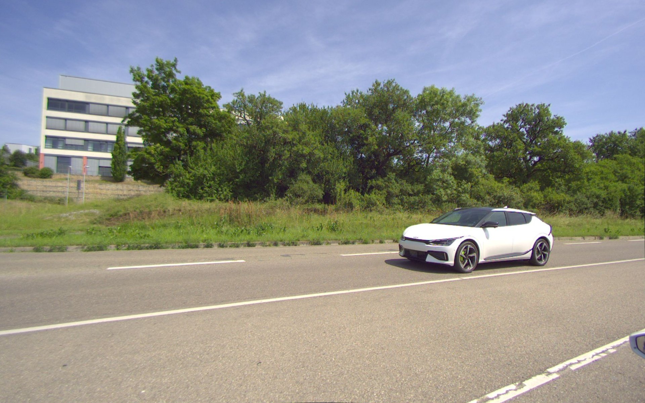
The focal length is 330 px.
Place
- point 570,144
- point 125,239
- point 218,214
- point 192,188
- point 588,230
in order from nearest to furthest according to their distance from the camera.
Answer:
1. point 125,239
2. point 218,214
3. point 588,230
4. point 192,188
5. point 570,144

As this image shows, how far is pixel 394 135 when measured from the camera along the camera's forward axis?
26.0 meters

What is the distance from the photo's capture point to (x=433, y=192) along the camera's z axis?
29.2 metres

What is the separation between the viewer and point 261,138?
28.6m

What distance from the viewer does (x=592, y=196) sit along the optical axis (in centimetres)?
3097

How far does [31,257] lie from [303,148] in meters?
18.2

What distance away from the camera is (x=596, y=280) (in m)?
7.03

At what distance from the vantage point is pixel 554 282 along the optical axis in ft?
22.3

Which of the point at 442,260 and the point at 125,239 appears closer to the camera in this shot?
the point at 442,260

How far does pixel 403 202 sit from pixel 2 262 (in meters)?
22.2

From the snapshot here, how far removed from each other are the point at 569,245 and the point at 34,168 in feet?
284

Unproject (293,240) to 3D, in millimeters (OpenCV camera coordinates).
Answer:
(-1183, 1318, 12483)

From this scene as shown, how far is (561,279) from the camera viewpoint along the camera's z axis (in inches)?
274

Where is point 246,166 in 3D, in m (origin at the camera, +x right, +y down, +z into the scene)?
(-6.42, -2.91, 26.90)

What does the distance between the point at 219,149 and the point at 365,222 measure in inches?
588

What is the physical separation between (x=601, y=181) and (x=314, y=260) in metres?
36.4

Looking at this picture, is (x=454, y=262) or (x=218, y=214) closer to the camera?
(x=454, y=262)

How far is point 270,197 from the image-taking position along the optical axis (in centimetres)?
2543

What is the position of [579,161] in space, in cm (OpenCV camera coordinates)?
(2355, -379, 3062)

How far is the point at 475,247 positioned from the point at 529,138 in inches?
1341

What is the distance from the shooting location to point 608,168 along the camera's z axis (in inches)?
1372

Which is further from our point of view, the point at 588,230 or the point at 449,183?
the point at 449,183

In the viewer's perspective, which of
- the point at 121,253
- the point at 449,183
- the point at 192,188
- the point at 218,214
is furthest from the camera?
the point at 449,183
